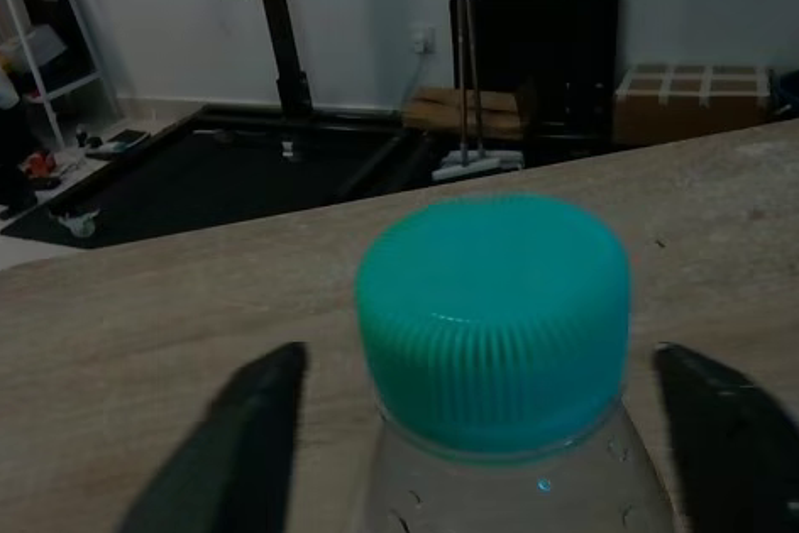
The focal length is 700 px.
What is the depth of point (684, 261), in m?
0.47
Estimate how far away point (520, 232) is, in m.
0.08
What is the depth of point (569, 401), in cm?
7.1
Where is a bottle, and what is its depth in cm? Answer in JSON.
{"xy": [483, 374], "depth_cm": 6.8}
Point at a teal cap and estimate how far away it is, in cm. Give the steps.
Pixel: (493, 302)
Edge pixels: (361, 325), (627, 325)
Size in pixels = 627 - 361 = 266 px
Actual size ≈ 2.8 cm
Depth = focal length · actual size / size in pixels = 700 · 2.8 / 266 = 7.4 cm
